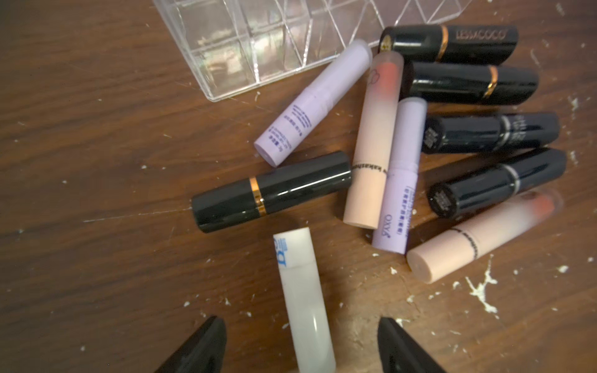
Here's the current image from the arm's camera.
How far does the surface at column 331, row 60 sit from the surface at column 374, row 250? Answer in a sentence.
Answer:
In the real scene, the surface at column 374, row 250 and the surface at column 331, row 60 are separated by 11.4 cm, point to point.
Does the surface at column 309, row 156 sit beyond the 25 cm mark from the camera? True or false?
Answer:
False
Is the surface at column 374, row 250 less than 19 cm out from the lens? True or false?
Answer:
True
